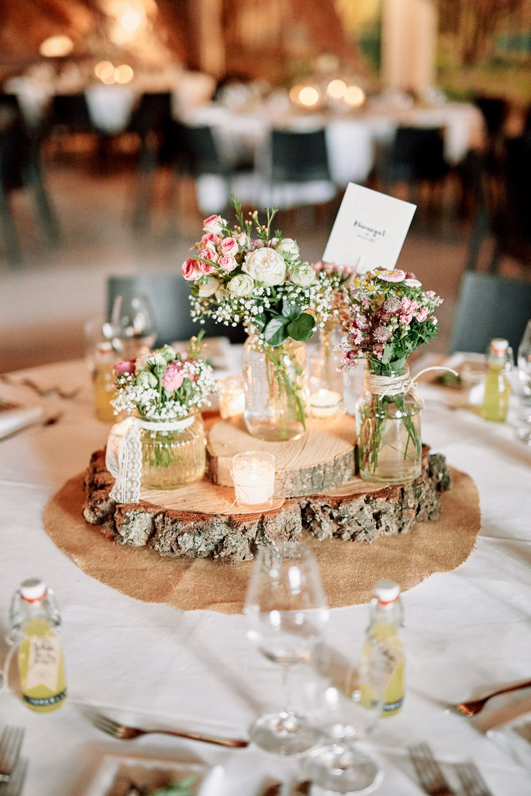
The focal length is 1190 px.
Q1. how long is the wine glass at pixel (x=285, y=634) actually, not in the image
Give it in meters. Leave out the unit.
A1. 0.19

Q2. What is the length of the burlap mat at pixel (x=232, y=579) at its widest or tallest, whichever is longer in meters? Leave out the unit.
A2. 0.47

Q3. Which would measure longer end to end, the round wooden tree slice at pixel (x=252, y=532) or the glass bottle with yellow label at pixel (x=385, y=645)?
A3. round wooden tree slice

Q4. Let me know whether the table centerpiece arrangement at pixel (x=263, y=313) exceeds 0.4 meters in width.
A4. No.

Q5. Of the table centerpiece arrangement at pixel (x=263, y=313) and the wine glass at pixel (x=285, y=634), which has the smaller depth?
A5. wine glass

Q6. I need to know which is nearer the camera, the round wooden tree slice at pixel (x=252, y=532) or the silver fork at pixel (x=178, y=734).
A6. silver fork

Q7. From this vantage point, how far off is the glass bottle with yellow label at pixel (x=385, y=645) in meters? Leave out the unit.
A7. 1.13

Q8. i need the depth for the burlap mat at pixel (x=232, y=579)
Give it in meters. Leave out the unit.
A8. 1.36

